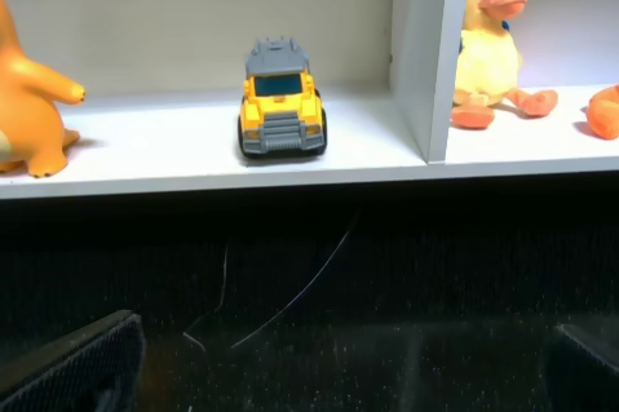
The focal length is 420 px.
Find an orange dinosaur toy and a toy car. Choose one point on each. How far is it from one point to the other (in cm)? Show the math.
Orange dinosaur toy: at (1, 88), depth: about 26.3 cm
Toy car: at (283, 124), depth: about 27.4 cm
Offset across the image: about 17.9 cm
Depth offset = 27.4 - 26.3 = 1.1 cm
Total distance = sqrt(offset across the image^2 + depth offset^2) = sqrt(17.9^2 + 1.1^2) = 17.9 cm
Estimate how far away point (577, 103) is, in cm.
36.5
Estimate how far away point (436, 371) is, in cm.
26.1
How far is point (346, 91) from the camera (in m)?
0.42
